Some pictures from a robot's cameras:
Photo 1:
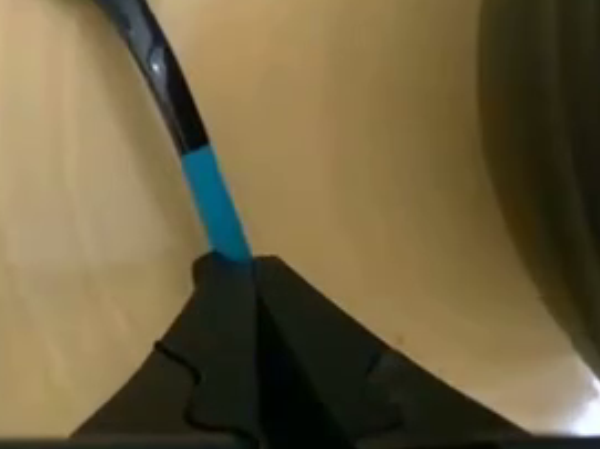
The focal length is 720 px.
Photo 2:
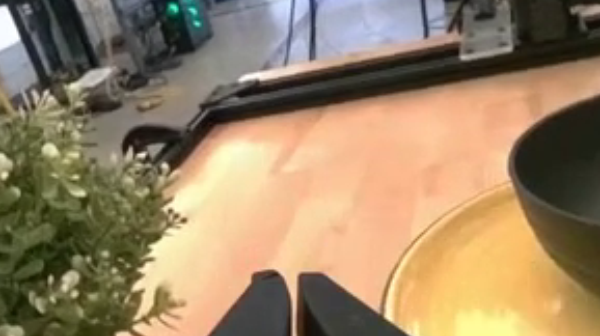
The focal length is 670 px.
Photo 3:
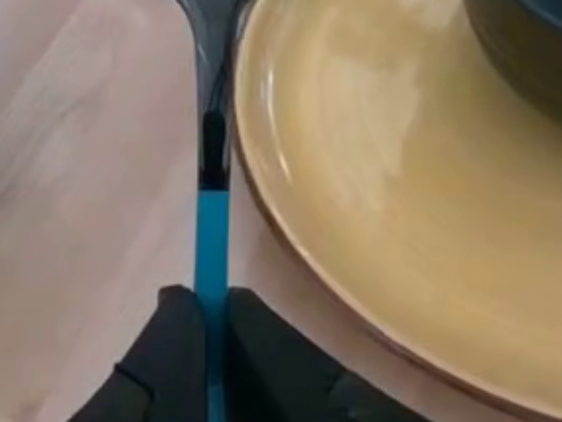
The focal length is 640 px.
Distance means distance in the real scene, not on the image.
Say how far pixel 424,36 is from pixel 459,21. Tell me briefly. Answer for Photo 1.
About 0.7 cm, straight-line.
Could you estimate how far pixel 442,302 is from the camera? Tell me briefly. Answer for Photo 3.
I'd say 22.5 cm.
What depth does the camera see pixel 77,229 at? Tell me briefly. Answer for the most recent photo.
24.9 cm or so.
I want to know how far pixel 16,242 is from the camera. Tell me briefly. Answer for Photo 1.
Pixel 16,242 sits about 10.4 cm away.
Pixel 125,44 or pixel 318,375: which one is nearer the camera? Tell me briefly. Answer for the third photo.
That's pixel 318,375.
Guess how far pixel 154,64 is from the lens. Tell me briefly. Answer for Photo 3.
Close to 29.4 cm.
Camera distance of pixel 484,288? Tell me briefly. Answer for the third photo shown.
22.8 cm from the camera.
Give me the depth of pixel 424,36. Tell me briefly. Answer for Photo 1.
That's 13.5 cm.
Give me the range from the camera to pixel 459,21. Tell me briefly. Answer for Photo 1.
It's 13.5 cm away.
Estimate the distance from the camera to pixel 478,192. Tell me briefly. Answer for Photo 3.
24.6 cm from the camera.
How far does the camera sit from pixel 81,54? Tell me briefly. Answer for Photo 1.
10.8 cm, roughly.
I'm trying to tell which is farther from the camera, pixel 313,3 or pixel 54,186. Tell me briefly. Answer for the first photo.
I'd go with pixel 313,3.
